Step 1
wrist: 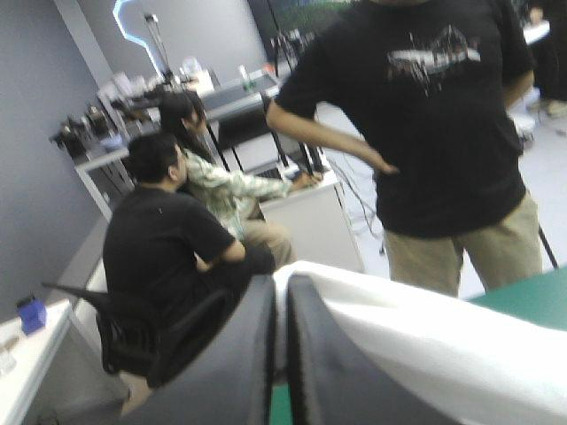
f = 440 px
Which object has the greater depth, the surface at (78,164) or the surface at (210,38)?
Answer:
The surface at (210,38).
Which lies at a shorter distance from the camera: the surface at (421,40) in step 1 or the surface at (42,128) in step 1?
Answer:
The surface at (421,40) in step 1.
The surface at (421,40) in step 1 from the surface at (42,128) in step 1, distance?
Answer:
394 cm.
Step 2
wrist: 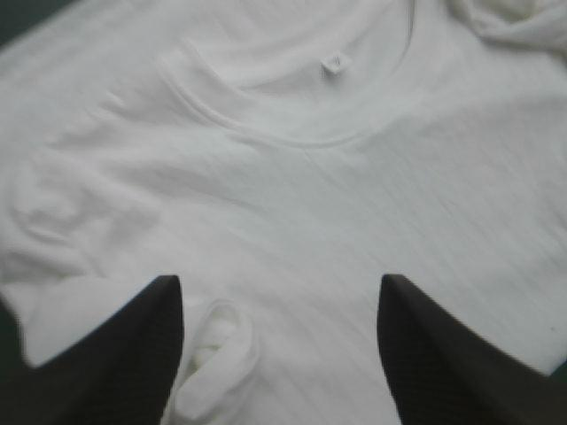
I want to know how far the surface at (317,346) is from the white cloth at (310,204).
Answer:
8 cm.
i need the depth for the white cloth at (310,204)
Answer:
26 cm.
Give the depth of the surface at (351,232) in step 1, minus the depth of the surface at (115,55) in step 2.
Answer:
214 cm.
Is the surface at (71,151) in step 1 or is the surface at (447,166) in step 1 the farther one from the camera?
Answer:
The surface at (71,151) in step 1.
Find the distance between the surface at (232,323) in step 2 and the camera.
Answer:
24 cm.
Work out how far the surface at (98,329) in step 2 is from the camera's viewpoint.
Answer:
9 cm.
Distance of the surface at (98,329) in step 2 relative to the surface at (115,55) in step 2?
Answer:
21 cm.
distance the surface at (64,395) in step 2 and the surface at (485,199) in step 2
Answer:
26 cm.
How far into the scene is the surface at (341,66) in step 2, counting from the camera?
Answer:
27 cm.
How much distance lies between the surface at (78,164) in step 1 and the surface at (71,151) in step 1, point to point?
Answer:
10 cm.
